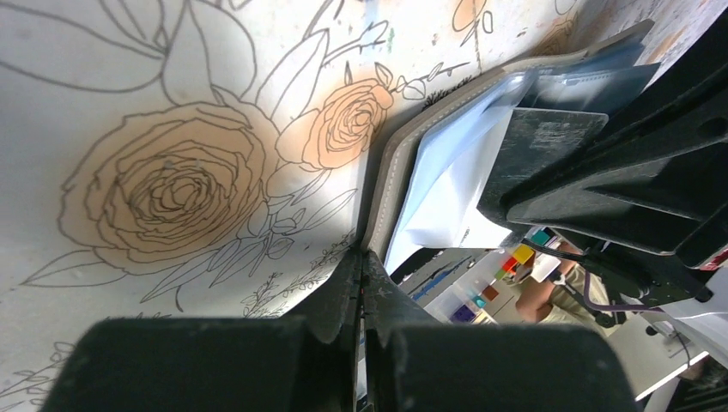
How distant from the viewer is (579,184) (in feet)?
0.522

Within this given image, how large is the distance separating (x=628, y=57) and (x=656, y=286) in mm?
248

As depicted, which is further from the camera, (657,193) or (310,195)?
(657,193)

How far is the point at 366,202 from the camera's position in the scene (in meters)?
0.128

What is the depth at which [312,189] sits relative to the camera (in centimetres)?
9.9

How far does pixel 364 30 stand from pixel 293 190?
1.62 inches

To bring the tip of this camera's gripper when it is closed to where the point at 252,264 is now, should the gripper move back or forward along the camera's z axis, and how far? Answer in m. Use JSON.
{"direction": "back", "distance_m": 0.045}

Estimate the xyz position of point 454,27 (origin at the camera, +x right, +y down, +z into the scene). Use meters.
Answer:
(0.023, -0.046, 0.093)

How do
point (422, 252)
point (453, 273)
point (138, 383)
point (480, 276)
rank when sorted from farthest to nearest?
point (480, 276)
point (453, 273)
point (422, 252)
point (138, 383)

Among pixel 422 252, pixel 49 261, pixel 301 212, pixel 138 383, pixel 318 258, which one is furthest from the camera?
pixel 422 252

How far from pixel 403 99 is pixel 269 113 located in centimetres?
4.2

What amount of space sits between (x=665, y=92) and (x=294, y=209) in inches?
6.14

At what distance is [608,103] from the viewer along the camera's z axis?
0.163 meters

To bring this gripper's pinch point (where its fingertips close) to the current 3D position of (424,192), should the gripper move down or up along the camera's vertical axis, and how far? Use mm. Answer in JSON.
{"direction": "up", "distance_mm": 25}

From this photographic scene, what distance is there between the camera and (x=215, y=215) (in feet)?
0.263

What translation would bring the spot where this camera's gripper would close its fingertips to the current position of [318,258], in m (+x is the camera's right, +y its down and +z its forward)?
(-0.015, -0.002, -0.019)

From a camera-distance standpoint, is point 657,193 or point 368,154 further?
point 657,193

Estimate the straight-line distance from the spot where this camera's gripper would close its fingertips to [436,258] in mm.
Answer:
128

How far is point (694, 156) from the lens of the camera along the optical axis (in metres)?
0.150

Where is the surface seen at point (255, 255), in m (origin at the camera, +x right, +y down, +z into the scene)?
(-0.031, 0.012, 0.102)

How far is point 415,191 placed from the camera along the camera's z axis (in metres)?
0.131

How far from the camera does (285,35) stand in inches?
2.45

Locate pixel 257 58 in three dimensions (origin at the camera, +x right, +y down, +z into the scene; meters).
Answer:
(-0.018, -0.025, 0.062)

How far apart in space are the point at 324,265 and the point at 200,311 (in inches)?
1.90

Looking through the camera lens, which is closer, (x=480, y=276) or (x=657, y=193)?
(x=657, y=193)

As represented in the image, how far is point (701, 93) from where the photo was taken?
14.0 centimetres
